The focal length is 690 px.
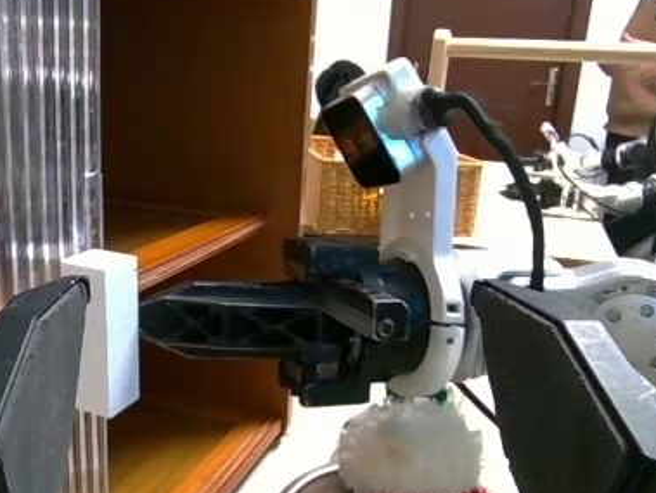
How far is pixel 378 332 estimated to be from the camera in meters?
0.28

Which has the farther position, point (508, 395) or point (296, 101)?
point (296, 101)

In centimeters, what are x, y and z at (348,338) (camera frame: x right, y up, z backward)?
(0.9, -4.0, -30.1)

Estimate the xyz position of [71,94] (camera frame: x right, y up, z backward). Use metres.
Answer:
(-0.095, 0.057, -0.246)

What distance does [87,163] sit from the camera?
0.25 metres

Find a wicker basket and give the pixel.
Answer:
(352, 196)

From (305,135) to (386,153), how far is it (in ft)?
0.64

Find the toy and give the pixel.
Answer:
(412, 481)

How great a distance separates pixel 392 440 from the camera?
0.30 metres

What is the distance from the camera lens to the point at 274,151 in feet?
1.55

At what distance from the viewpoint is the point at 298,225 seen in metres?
0.48

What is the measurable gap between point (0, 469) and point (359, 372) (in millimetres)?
240

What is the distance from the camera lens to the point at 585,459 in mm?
81

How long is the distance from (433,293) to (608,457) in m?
0.21

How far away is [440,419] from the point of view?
305 mm

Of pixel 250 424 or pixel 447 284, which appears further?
pixel 250 424

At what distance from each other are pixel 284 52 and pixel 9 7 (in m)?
0.26

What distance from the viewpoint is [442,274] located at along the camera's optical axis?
29.1 cm

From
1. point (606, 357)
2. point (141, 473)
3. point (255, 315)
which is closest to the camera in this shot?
point (606, 357)
